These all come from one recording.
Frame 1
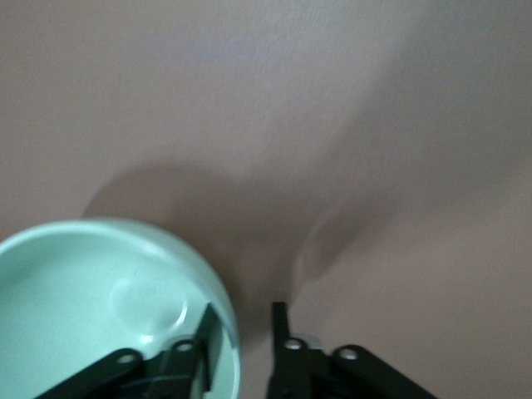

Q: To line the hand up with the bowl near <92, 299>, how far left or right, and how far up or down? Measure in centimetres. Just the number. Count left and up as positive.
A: (+9.0, +0.1)
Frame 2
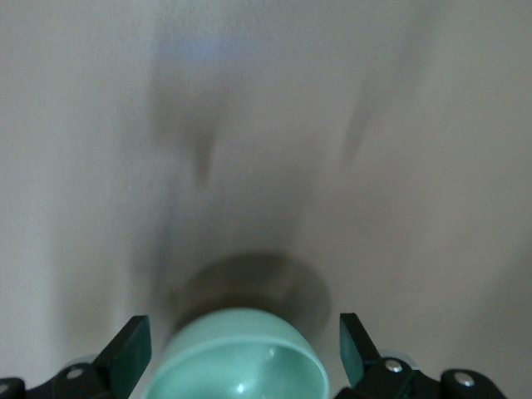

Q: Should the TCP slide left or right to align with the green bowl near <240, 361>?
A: left
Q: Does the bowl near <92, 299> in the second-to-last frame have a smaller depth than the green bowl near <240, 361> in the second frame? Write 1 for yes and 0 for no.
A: 1
